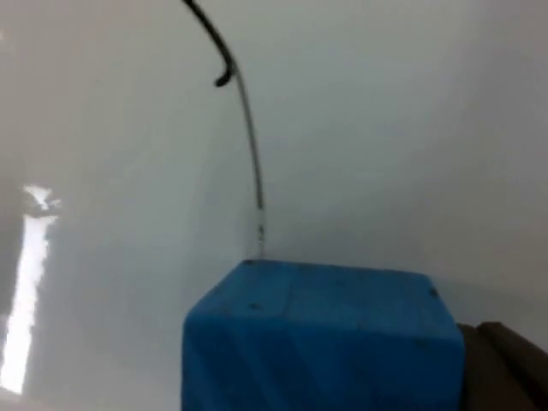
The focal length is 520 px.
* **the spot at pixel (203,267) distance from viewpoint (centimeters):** 15
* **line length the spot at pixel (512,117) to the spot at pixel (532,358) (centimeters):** 6
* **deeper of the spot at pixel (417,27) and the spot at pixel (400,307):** spot at pixel (417,27)
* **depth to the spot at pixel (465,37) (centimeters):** 13
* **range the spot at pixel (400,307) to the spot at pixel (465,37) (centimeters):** 7
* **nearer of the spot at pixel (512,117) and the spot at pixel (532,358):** spot at pixel (532,358)
